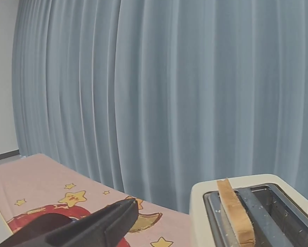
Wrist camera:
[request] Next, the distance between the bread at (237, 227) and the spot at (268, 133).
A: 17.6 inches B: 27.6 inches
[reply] B
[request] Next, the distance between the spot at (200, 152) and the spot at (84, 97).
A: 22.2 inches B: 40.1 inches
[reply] B
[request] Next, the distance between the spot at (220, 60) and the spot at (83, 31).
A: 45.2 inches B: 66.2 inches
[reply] A
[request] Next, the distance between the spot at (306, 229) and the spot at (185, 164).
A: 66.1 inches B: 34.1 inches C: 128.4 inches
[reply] B
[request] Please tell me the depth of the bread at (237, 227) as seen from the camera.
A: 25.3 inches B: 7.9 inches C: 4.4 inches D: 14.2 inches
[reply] C
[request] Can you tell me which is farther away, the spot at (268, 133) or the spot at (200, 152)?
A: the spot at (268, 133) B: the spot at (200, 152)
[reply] B
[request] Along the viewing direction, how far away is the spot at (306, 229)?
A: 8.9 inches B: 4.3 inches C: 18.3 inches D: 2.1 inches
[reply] B
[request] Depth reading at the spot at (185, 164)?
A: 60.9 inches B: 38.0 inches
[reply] B
